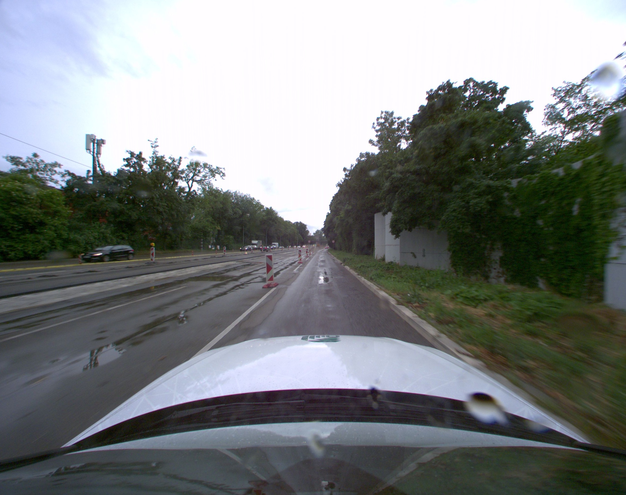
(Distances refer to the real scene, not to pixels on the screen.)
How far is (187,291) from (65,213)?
2369 centimetres

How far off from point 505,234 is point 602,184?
4.36m

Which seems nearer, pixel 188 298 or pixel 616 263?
pixel 616 263

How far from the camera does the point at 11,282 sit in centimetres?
895

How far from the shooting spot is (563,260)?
24.9 ft

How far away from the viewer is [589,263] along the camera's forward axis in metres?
6.50

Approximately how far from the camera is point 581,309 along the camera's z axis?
5.07 m

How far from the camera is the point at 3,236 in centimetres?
1828

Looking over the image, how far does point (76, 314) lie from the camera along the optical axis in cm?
554

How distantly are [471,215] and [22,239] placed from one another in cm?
3091

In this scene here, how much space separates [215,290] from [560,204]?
39.6 feet

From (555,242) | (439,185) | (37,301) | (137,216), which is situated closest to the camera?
(37,301)

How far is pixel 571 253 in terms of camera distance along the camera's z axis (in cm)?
717

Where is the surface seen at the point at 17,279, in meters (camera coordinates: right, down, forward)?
(-12.80, 1.39, 9.98)

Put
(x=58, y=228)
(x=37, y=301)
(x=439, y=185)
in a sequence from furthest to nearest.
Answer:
(x=58, y=228), (x=439, y=185), (x=37, y=301)

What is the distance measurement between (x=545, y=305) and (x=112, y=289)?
485 inches

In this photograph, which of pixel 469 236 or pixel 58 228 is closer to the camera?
pixel 469 236

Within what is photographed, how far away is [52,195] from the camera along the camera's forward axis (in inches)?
801

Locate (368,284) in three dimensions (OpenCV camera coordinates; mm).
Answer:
(1911, 1429, 8811)

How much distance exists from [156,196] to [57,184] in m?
8.27

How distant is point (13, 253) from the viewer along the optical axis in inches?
693

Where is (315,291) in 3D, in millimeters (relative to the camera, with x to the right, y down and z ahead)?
(-57, 1551, 8181)

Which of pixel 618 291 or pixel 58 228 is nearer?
pixel 618 291
